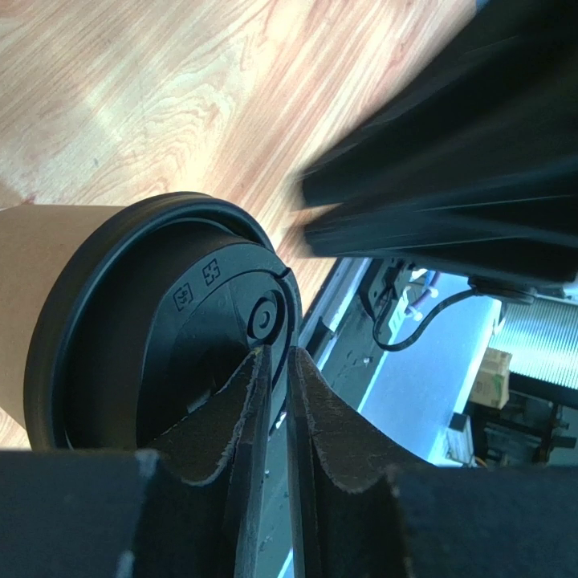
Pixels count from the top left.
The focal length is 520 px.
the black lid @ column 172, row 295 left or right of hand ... left
